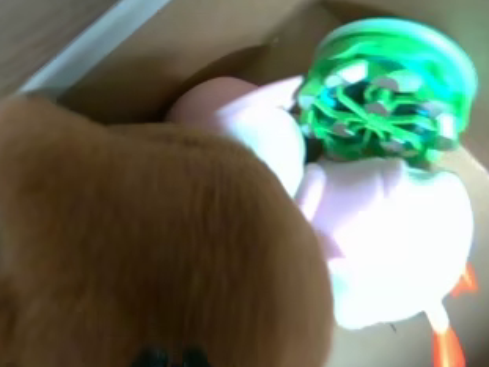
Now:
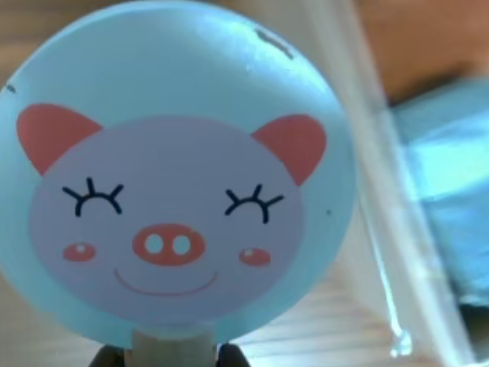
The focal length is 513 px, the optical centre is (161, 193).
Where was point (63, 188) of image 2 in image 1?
moved
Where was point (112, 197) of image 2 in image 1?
moved
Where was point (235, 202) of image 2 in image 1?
moved
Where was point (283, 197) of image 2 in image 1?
moved
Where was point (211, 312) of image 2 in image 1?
moved
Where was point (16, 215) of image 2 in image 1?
moved
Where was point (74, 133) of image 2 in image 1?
moved
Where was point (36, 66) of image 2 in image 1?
moved
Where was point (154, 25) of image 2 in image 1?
moved
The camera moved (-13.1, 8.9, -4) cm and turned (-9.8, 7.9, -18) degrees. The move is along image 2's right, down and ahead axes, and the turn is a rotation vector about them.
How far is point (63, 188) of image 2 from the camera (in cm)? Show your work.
Match in image 1: it moved, so can't triangulate
Estimated depth ≈ 6.8 cm
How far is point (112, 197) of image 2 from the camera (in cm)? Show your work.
Match in image 1: it moved, so can't triangulate
Estimated depth ≈ 6.8 cm
